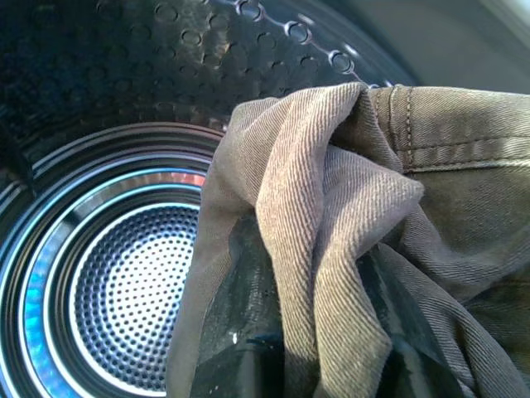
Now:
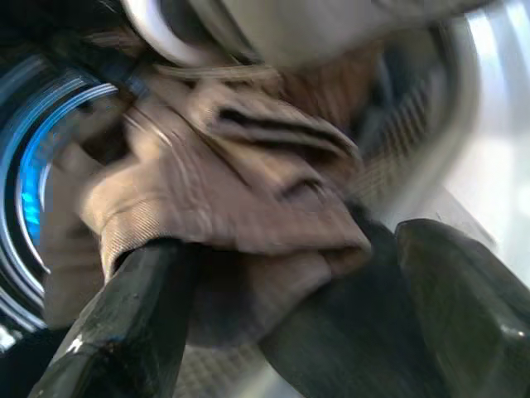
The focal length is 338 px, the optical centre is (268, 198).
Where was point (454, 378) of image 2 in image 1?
on the gripper
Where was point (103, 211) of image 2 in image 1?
moved
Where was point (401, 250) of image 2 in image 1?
on the gripper
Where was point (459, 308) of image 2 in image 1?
on the gripper
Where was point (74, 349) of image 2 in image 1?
on the gripper
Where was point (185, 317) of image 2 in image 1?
on the gripper
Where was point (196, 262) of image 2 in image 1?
on the gripper
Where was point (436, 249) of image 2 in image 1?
on the gripper
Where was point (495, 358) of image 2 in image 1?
on the gripper
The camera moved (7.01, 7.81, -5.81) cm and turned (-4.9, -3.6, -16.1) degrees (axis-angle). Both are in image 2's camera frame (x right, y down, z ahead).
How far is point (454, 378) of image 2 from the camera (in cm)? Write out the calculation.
In image 1: it moves with the camera, so can't triangulate
Estimated depth ≈ 7.3 cm
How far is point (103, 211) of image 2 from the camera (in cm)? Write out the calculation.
In image 1: it moved, so can't triangulate
Estimated depth ≈ 8.1 cm
